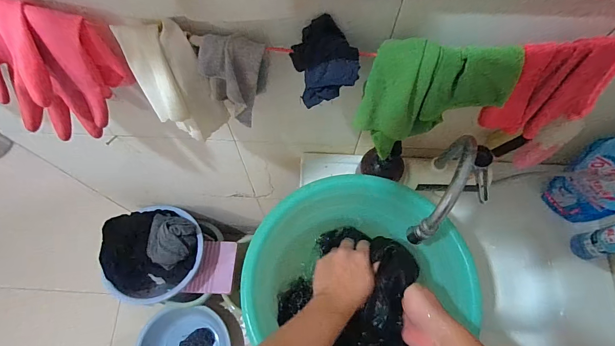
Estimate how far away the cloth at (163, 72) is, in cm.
42.4
